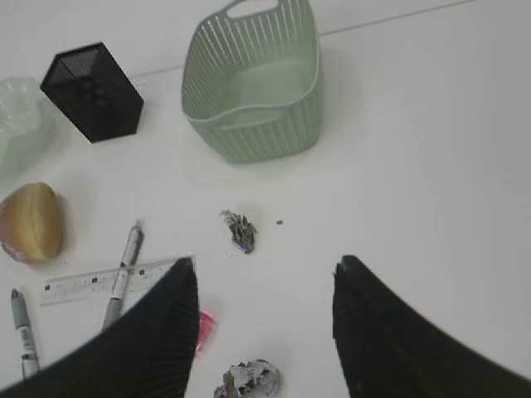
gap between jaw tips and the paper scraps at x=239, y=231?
29.4 centimeters
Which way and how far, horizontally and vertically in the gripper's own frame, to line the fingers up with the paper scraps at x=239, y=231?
2.0 centimeters to the left, 14.2 centimeters down
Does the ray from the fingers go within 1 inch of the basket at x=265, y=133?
no
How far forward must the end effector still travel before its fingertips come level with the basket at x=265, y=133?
30.8 centimeters
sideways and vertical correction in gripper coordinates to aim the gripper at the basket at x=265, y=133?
0.8 centimeters to the right, 5.5 centimeters down
